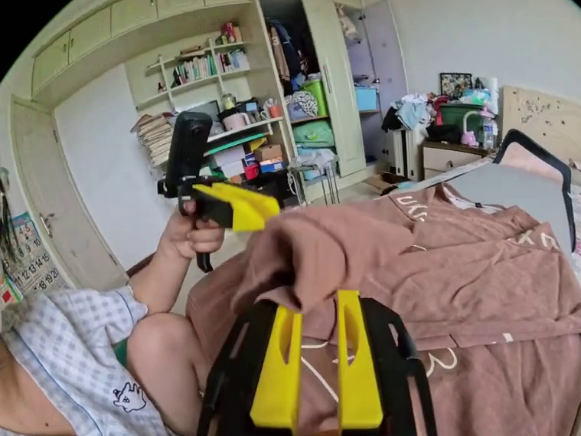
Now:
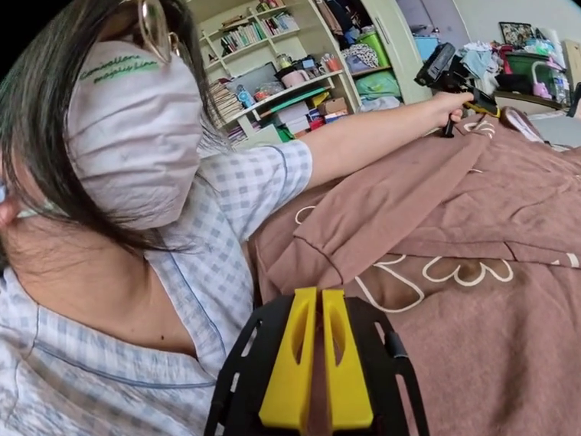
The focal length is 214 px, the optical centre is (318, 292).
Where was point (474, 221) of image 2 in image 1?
[420, 310]
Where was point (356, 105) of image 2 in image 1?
[291, 153]
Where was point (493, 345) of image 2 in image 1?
[446, 427]
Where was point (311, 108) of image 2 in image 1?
[247, 153]
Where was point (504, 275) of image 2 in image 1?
[450, 362]
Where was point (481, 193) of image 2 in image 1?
[423, 277]
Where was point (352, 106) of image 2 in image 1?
[287, 154]
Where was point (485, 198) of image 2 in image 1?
[427, 282]
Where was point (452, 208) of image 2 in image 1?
[399, 298]
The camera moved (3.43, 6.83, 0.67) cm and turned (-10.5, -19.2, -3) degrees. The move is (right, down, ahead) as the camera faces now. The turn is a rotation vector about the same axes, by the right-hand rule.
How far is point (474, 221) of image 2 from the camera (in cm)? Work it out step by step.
In image 1: (420, 310)
Lens distortion: too large to triangulate
Depth by eye ≈ 19.5 cm
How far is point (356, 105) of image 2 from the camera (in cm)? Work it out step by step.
In image 1: (291, 153)
Lens distortion: too large to triangulate
Depth by eye ≈ 149.6 cm
